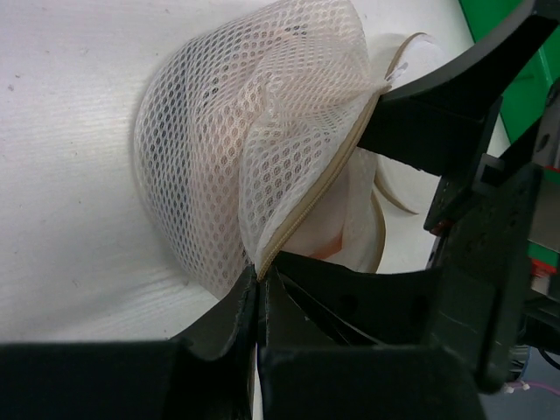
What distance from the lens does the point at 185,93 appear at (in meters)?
0.173

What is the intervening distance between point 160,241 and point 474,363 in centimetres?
18.0

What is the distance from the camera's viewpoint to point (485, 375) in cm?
6.7

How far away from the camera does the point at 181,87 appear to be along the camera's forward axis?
6.90 inches

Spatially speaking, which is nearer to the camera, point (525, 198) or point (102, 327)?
point (525, 198)

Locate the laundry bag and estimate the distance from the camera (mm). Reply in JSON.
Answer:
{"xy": [255, 131], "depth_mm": 152}

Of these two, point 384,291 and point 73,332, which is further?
point 73,332

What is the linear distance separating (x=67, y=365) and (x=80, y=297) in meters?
0.180

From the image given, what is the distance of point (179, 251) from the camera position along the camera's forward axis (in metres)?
0.188

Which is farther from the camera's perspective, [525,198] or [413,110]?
[413,110]

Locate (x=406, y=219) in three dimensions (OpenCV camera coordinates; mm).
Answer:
(119, 6, 336)

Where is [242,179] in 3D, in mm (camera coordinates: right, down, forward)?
(-18, -14, 147)

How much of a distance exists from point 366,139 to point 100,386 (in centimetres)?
18.4

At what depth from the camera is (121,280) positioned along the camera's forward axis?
19.5cm

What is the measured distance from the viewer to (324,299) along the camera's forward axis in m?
0.117

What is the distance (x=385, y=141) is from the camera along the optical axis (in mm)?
189

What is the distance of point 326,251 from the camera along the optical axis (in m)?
0.205
